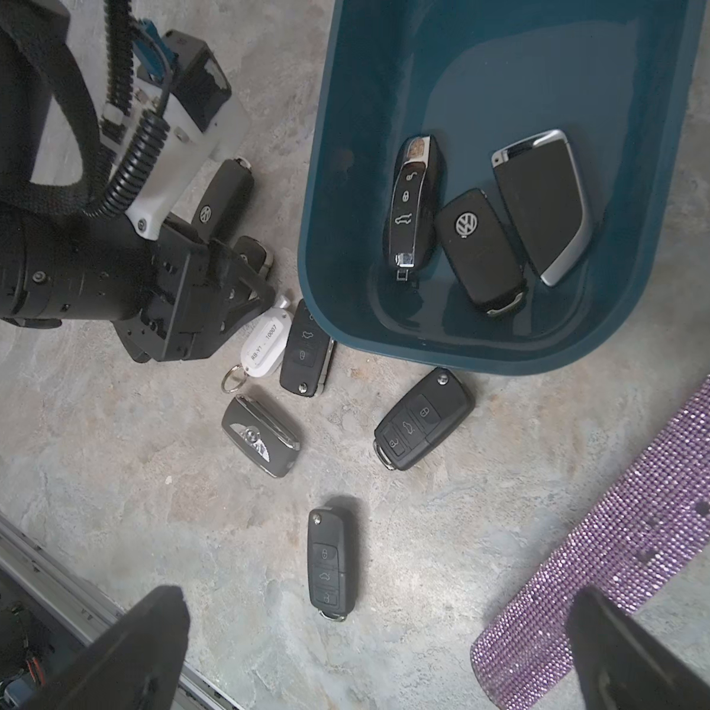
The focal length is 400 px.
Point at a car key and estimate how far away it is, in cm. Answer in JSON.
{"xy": [435, 405], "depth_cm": 23.9}
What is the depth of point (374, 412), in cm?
27.5
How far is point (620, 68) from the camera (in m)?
0.22
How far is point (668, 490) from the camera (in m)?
0.17
